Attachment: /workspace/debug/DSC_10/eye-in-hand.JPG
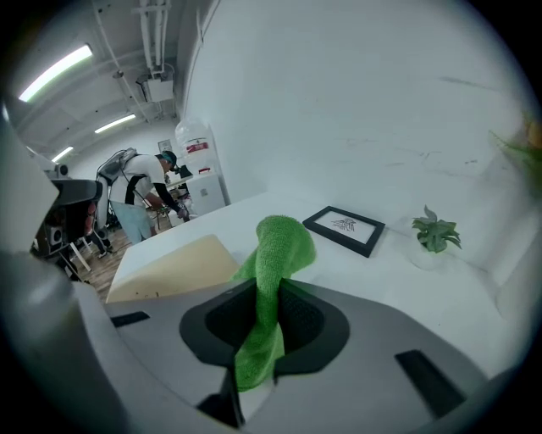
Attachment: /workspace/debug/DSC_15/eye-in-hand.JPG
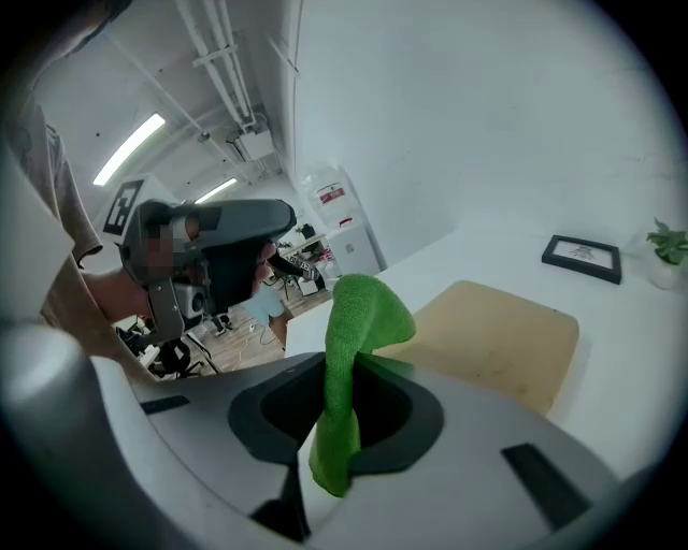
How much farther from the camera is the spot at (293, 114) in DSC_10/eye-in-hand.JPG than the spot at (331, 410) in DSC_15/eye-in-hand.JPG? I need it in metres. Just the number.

0.237

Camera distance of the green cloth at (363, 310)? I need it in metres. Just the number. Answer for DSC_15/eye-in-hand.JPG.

0.104

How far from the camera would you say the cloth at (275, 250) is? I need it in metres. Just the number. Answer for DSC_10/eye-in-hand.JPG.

0.101

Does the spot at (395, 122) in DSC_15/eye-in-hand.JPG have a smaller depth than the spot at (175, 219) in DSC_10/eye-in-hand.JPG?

Yes.

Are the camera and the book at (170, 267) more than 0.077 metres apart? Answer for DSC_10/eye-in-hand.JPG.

Yes.

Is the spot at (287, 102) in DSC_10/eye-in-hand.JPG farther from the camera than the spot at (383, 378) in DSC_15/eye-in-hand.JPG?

Yes.

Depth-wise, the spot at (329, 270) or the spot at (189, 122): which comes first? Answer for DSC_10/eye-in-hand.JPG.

spot at (329, 270)

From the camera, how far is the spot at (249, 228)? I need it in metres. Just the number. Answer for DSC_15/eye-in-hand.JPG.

0.116

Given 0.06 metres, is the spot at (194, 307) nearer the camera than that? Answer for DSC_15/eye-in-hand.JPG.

No.

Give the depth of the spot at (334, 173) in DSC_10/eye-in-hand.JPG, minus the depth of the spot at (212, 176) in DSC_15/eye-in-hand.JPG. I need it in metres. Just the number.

-2.955

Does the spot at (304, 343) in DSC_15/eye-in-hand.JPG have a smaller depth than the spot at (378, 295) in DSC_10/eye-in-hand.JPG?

No.

